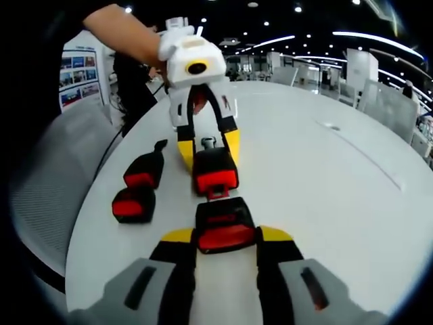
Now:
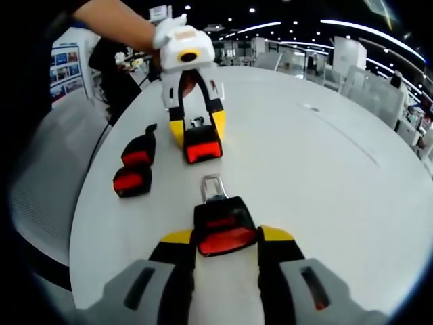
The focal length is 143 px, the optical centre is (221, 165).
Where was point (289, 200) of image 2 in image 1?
[307, 241]
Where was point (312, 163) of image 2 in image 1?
[334, 194]
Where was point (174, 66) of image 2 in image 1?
[182, 79]
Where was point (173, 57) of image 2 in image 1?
[180, 68]
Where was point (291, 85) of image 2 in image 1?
[308, 101]
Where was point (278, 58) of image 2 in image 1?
[294, 73]
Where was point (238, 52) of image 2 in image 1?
[254, 67]
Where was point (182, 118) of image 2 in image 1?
[191, 138]
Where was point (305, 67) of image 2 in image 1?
[320, 82]
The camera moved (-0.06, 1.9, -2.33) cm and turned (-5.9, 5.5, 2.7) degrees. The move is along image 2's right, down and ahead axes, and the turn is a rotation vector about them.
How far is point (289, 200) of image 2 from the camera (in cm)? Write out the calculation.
Same point in image 1: (307, 241)
Lens distortion: too large to triangulate
Depth ≈ 14.8 cm
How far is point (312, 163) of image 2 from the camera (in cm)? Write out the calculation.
Same point in image 1: (334, 194)
Lens distortion: too large to triangulate
Depth ≈ 18.9 cm
